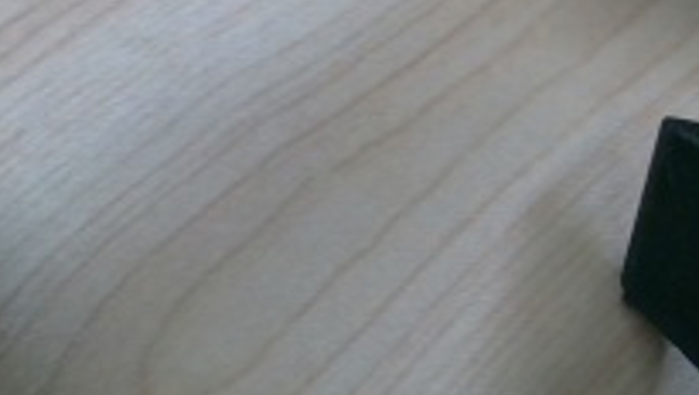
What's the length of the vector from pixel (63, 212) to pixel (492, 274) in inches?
approximately 2.3 inches
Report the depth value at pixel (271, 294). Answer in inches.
approximately 3.9 inches
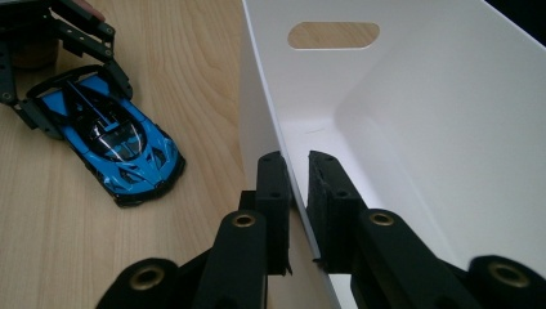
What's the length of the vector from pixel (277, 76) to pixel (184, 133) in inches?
approximately 4.4 inches
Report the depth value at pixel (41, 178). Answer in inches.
approximately 9.4 inches
